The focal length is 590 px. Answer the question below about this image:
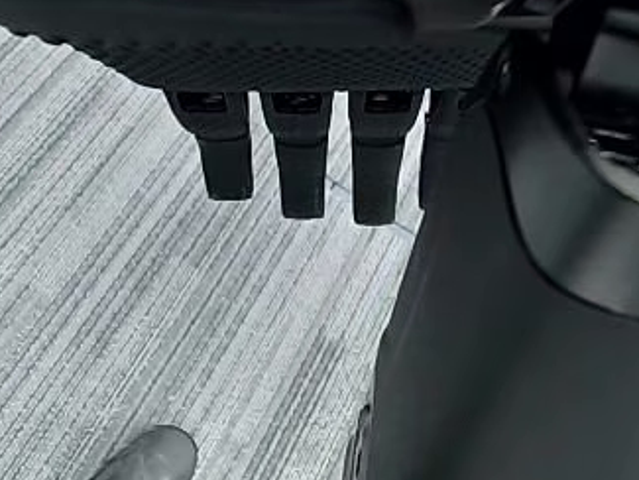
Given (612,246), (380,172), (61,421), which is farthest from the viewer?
(61,421)

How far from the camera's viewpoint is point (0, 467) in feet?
1.77

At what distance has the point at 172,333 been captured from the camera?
0.59 meters

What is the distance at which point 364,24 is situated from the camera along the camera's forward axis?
0.06 m

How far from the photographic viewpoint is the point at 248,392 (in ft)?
1.96

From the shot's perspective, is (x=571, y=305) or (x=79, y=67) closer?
(x=571, y=305)

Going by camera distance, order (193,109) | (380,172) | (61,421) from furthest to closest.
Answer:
(61,421) → (380,172) → (193,109)

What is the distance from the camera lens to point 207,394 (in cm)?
58.8

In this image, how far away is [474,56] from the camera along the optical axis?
0.234ft

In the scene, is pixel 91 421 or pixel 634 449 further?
pixel 91 421

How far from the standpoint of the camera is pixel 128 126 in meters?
0.63

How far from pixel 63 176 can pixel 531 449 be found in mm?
611

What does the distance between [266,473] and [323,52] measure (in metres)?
0.57

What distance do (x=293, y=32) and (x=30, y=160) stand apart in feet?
2.00

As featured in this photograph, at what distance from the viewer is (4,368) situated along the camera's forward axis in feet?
1.82

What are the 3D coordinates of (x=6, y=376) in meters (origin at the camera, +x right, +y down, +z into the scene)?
(-0.277, 0.120, 0.555)

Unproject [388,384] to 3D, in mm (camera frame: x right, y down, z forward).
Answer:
(10, 20, 84)

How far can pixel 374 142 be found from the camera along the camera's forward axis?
0.14m

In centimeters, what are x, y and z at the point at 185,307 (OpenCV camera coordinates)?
(-13.1, 6.6, 60.2)

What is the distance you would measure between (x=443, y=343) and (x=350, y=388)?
57.0cm

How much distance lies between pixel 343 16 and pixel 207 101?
0.220 ft

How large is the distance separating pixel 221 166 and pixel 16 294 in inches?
19.35

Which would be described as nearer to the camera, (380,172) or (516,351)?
(516,351)
